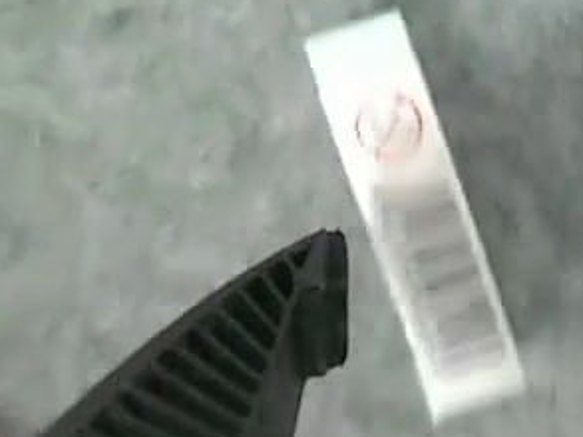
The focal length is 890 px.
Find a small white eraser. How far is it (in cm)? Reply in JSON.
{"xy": [414, 215], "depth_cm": 13.3}
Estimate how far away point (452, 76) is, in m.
0.148
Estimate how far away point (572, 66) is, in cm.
14.8
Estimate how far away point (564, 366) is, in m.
0.149
